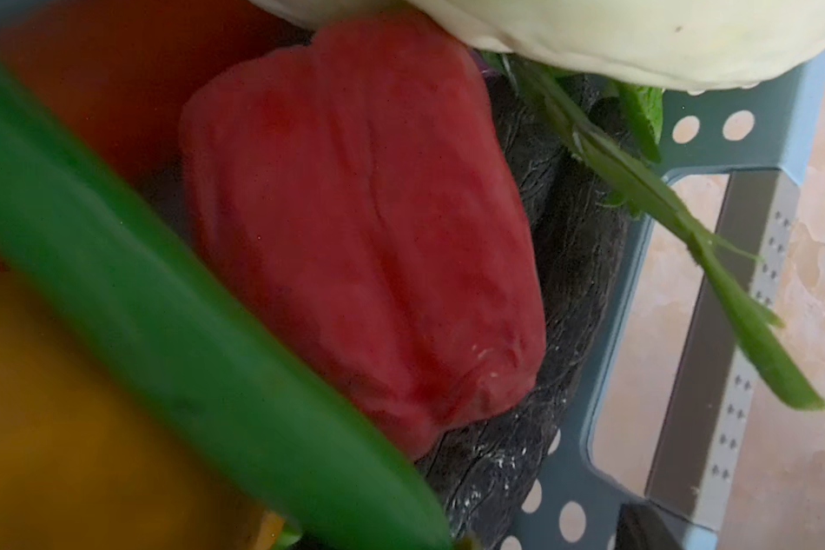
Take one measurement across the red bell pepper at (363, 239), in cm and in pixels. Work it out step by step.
True size ≈ 6.8 cm
Edge pixels: (301, 45), (431, 449)
Apparent size = √((431 - 301)² + (449 - 45)²) = 424 px
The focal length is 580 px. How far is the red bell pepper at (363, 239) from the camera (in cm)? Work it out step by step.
Distance = focal length · true size / apparent size = 580 · 6.8 / 424 = 9.3 cm
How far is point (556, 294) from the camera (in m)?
0.15
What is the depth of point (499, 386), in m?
0.10
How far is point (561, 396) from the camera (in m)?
0.14
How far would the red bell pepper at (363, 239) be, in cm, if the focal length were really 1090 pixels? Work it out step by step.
Distance = focal length · true size / apparent size = 1090 · 6.8 / 424 = 17.5 cm
